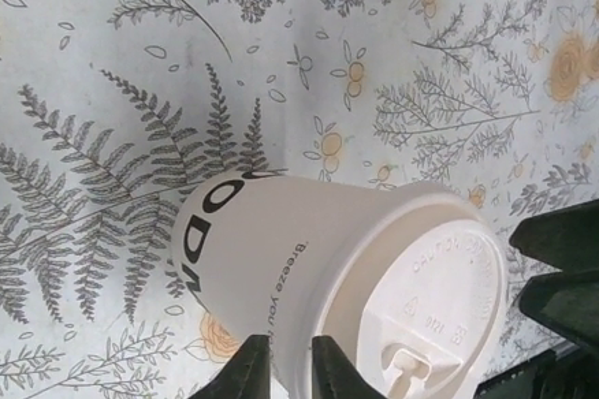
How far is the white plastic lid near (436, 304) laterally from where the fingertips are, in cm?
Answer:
4.4 cm right to line up with the white plastic lid near (436, 304).
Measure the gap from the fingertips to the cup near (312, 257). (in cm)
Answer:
It's 3.0 cm.
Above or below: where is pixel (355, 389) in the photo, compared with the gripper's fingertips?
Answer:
Pixel (355, 389) appears below the gripper's fingertips in the photo.
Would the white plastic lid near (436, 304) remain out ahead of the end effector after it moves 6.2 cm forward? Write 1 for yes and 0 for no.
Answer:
0
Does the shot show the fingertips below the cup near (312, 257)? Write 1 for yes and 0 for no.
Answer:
1.
